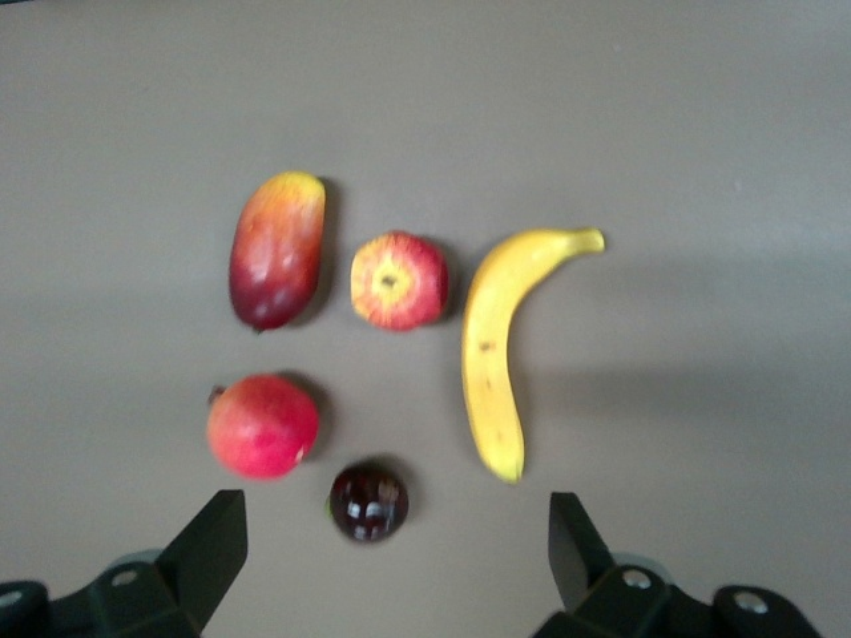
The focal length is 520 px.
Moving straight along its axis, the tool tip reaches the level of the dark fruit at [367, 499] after 7.9 inches.
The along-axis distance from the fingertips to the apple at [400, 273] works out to 7.2 inches.
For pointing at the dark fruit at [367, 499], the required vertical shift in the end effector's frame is down.
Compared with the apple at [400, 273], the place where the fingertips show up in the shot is lower.
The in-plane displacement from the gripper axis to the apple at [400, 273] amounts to 0.4 inches to the left and 3.2 inches up.
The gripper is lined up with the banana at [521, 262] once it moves 2.9 inches to the right and 3.5 inches up.
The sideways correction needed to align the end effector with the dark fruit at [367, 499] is 1.4 inches to the left.
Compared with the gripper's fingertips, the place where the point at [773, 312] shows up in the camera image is higher.
